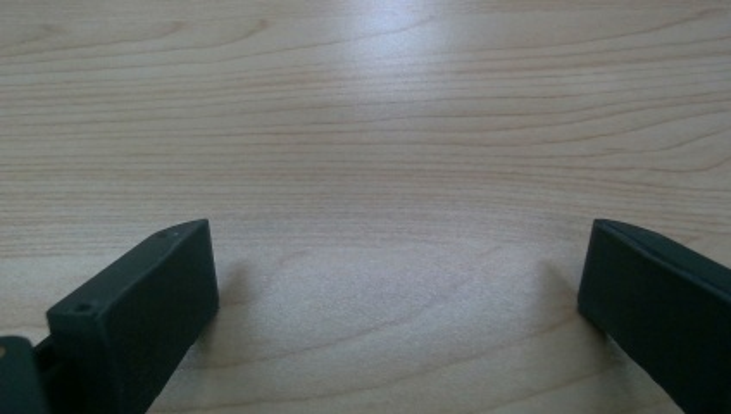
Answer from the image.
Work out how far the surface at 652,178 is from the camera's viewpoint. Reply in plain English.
The distance from the camera to the surface at 652,178 is 0.114 meters.
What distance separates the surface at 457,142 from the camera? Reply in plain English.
The surface at 457,142 has a depth from the camera of 0.120 meters.
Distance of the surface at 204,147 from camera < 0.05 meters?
no
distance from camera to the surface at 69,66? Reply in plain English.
The surface at 69,66 lies at roughly 0.138 meters from the camera.
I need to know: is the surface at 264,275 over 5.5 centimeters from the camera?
yes
